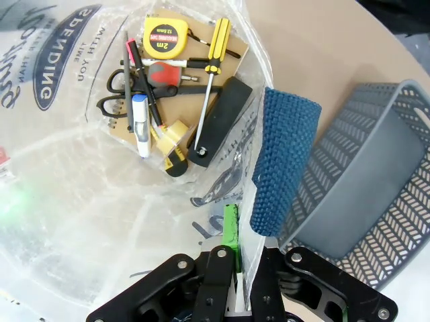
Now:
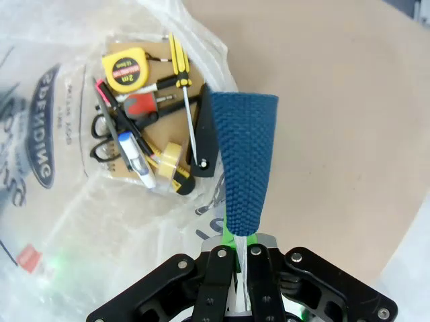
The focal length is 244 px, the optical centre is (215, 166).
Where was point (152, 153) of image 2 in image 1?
[159, 123]
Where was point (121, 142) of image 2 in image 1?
[134, 102]
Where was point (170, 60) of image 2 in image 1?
[208, 44]
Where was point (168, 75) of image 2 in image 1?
[201, 57]
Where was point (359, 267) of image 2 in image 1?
hidden
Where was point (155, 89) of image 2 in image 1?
[184, 66]
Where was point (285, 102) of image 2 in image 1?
hidden
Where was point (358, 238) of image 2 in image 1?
hidden
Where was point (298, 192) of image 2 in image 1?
hidden
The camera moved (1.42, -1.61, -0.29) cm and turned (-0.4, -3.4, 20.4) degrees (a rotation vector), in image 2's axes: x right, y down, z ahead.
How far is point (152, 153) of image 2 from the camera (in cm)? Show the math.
In image 1: (159, 123)
Lens distortion: small
Corrected for the turn = (159, 123) rotated by (0.4, 3.4, -20.4) degrees = (162, 141)
Shift in y = 141 − 153 = -12 px
Pixels from centre = 141 − 166 = -25 px
Depth = (focal length × move down − pixels from centre × move ahead) / shift = (244 × (-1.61) − (-25) × (-0.29)) / (-12) = (-392.84 − 7.25) / (-12) = -400.09 / (-12) = 33.3 cm
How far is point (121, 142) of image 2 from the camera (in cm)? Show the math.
In image 1: (134, 102)
Lens distortion: too large to triangulate
Estimated depth ≈ 30.5 cm
